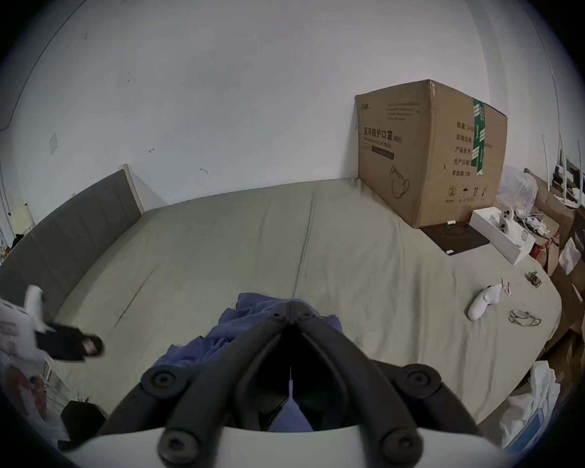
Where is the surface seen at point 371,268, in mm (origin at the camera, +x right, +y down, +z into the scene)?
(201, 89, 438)

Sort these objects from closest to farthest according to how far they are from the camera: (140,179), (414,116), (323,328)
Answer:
1. (323,328)
2. (414,116)
3. (140,179)

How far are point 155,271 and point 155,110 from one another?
38.03 inches

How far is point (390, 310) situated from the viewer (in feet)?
1.087

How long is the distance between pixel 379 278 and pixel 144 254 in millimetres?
835

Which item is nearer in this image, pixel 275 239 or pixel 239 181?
pixel 275 239

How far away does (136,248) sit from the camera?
640 millimetres

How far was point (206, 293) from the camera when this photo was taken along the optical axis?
0.420 m

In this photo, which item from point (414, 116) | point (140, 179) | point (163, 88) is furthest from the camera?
point (140, 179)

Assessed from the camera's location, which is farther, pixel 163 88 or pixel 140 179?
pixel 140 179

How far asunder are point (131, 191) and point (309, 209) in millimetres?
1217

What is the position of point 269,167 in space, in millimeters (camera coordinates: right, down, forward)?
(-132, -382, 1009)

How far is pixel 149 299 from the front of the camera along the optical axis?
1.321 feet

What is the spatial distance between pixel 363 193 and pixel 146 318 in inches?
37.95

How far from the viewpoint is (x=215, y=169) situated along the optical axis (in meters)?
0.989

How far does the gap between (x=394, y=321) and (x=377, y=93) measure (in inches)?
33.55

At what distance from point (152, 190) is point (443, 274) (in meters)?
1.547

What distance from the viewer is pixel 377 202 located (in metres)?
0.743

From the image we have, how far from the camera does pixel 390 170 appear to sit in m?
0.668

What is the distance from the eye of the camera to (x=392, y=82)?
73.6 centimetres

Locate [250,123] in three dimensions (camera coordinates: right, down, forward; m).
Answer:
(-0.227, -0.598, 0.867)

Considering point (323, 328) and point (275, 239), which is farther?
point (275, 239)

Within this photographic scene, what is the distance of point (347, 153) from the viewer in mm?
991
